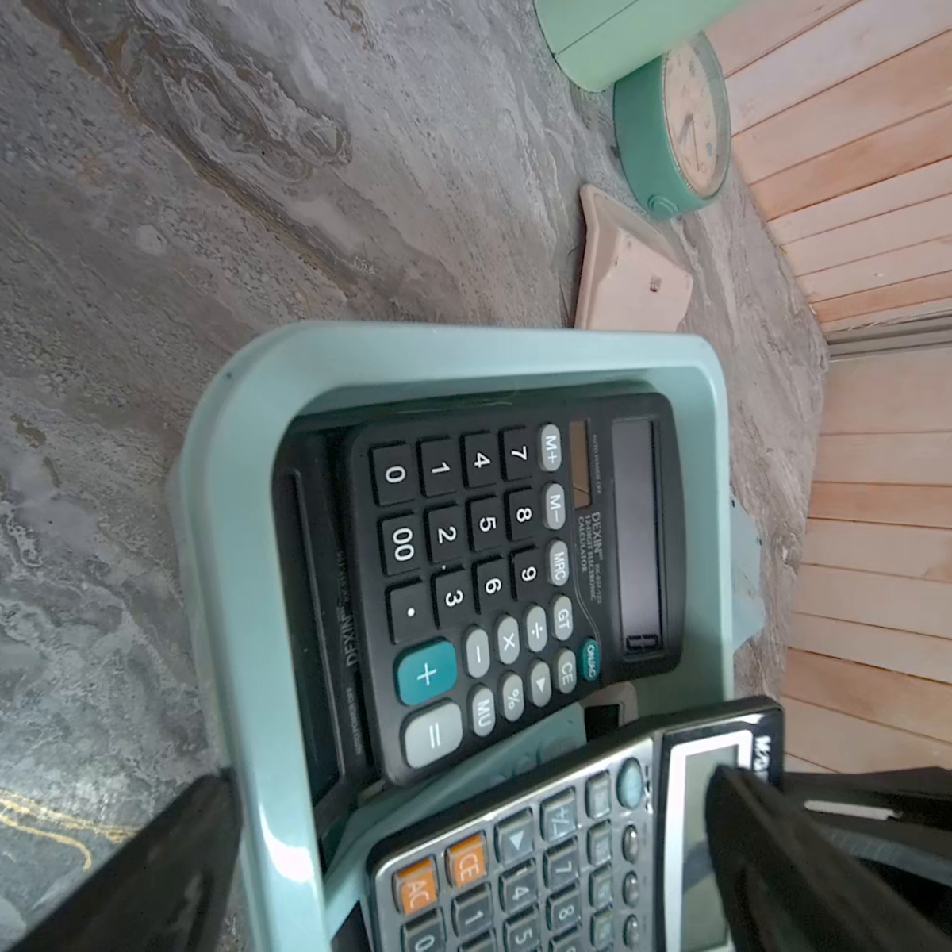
Which side of the image centre is crowded by the clock, left or right?
right
With view-space z negative in front of the camera, would the black calculator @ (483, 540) or the clock have a z of greater magnitude? Answer the black calculator or the clock.
the clock
If I tell someone to run a cable straight from the camera to one object, which needs more cable, the clock or the black calculator?
the clock
When shrinking the frame from the left edge only, which survives the crop longest, the black calculator or the clock?
the clock
